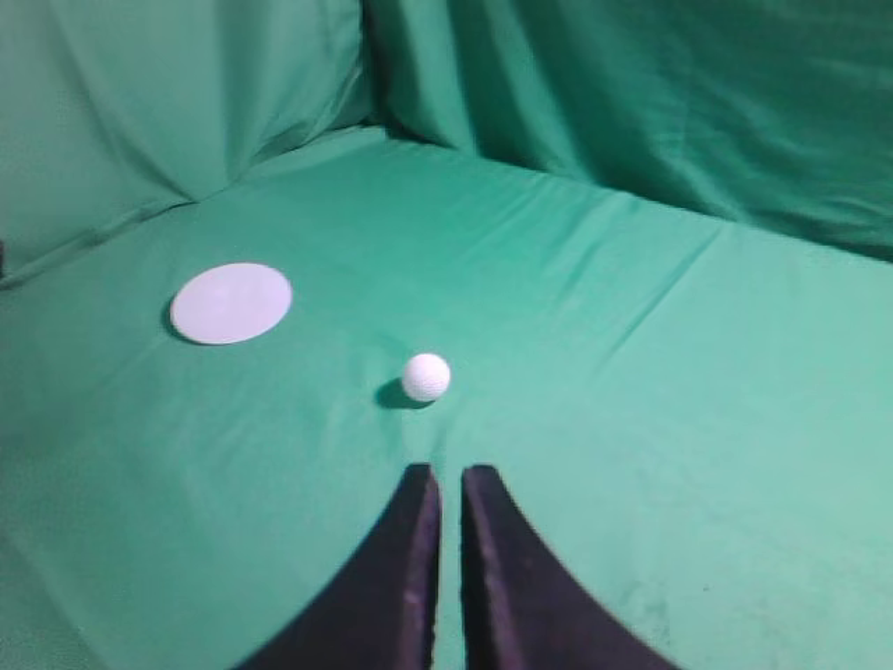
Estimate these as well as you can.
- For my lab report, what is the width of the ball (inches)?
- About 1.6 inches.
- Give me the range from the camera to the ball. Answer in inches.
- It's about 22.2 inches away.
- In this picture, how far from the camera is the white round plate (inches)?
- I'd estimate 28.2 inches.
